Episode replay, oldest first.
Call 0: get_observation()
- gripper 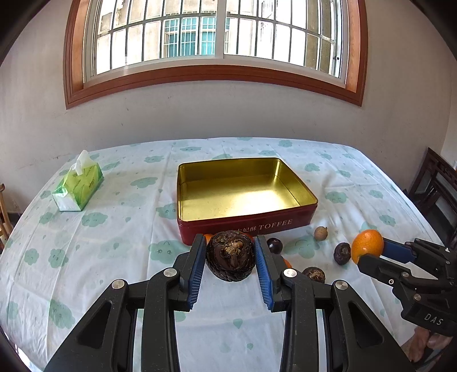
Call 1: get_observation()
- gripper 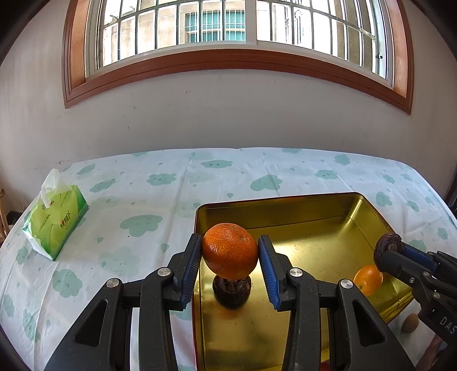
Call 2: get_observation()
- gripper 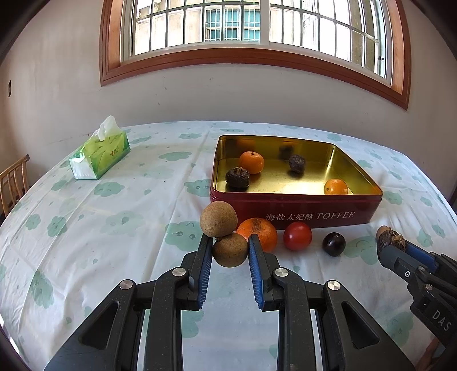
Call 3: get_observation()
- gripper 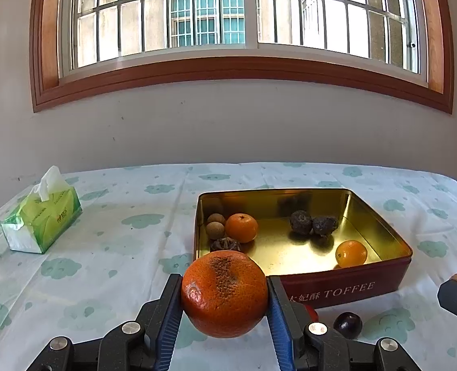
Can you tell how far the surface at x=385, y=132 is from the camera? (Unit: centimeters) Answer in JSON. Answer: {"result_cm": 70}
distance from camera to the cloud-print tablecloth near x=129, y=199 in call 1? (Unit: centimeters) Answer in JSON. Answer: {"result_cm": 28}
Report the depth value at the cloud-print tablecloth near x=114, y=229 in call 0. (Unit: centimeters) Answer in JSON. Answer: {"result_cm": 27}
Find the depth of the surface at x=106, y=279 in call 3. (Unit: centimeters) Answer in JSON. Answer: {"result_cm": 26}
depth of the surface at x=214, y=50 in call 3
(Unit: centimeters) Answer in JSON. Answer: {"result_cm": 72}
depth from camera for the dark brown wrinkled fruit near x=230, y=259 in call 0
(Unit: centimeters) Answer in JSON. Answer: {"result_cm": 11}
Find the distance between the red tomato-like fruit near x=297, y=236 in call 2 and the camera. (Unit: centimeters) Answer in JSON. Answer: {"result_cm": 16}
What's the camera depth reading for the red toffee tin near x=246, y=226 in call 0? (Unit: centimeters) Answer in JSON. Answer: {"result_cm": 26}
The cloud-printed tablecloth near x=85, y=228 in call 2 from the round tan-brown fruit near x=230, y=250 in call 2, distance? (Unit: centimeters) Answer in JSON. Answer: {"result_cm": 22}
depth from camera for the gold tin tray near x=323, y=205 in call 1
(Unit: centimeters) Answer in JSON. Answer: {"result_cm": 22}
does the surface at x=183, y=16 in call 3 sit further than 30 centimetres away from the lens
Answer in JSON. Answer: {"result": true}
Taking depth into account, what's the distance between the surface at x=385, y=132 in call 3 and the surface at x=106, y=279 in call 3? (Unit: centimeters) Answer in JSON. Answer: {"result_cm": 87}
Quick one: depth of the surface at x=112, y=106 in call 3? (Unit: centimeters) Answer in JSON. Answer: {"result_cm": 69}
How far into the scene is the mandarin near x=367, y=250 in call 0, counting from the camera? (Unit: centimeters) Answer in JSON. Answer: {"result_cm": 12}
